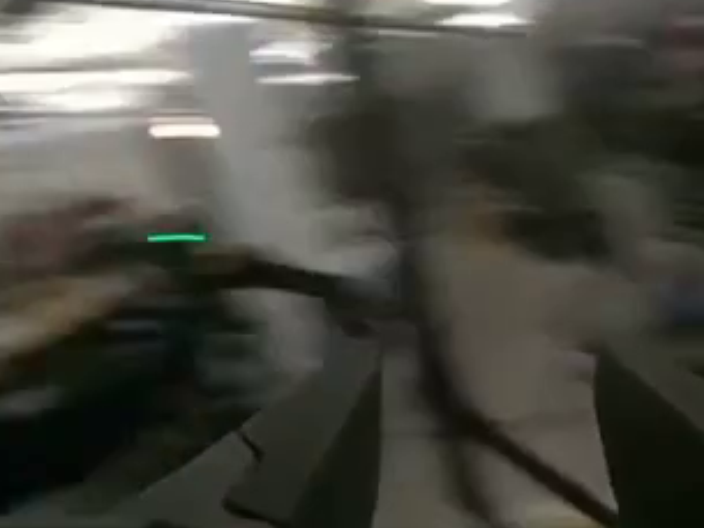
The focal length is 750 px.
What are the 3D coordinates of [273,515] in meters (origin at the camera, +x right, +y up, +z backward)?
(-0.006, -0.020, -0.061)

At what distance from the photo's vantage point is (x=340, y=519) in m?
0.08

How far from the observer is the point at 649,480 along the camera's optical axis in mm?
84

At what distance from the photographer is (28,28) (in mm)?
2952

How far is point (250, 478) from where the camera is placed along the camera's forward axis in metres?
0.07

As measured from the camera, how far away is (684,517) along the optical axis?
77 mm

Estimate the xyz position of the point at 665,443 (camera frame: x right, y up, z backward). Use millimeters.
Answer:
(34, -20, -80)

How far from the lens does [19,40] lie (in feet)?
9.67

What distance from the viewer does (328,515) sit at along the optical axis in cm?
7.2

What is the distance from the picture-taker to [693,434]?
0.243ft

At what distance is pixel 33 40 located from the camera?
116.40 inches

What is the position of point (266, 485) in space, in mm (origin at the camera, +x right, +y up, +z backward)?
(-7, -19, -65)
